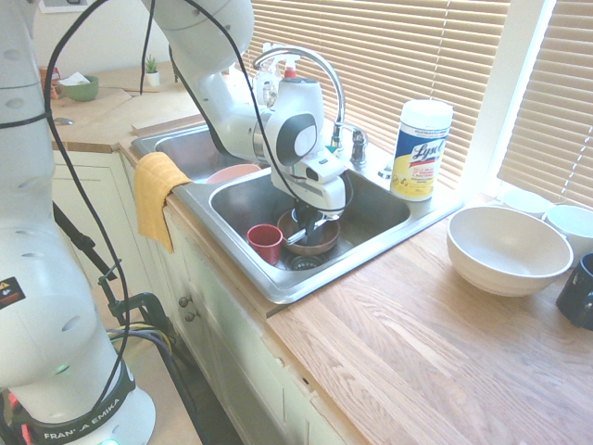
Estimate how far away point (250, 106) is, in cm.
61.9
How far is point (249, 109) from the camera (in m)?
0.611
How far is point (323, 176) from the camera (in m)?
0.672
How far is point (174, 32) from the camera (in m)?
0.400
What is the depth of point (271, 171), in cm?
81.8
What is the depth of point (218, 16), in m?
0.387
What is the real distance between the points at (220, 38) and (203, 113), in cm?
21.1
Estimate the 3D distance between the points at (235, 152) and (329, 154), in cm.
18.4
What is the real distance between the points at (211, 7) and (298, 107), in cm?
24.3
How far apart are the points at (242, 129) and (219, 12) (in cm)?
23.0
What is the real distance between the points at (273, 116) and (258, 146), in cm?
5.4
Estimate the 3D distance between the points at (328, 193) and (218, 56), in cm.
33.4
